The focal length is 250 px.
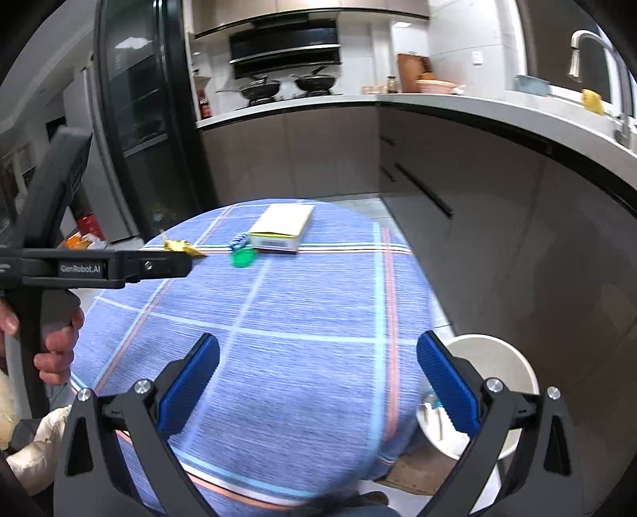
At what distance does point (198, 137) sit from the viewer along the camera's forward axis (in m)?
1.394

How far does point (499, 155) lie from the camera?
43.6 cm

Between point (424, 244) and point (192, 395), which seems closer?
point (192, 395)

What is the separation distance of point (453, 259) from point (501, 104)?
56.5 cm

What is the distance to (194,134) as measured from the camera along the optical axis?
1.371m

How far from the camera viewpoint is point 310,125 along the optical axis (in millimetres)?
1456

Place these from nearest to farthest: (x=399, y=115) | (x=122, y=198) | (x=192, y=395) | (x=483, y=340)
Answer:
(x=192, y=395), (x=483, y=340), (x=399, y=115), (x=122, y=198)

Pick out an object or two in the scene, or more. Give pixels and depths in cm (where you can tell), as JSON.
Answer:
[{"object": "box", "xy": [285, 224], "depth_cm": 35.9}, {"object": "white trash bin", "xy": [506, 365], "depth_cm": 28.1}, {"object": "yellow wrapper", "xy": [181, 247]}]

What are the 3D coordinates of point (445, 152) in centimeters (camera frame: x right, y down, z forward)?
(43.4, -39.0, 70.2)

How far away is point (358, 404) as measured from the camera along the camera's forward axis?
0.581 ft

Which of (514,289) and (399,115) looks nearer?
(514,289)

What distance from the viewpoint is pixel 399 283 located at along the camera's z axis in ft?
0.928

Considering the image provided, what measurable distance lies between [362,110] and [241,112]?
0.815 meters

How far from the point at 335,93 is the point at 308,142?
2.259ft

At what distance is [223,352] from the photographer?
231 mm

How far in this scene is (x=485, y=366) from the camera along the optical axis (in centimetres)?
32.0

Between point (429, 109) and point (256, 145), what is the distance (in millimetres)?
1200

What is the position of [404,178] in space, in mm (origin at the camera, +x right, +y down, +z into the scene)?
(443, -453, 1182)
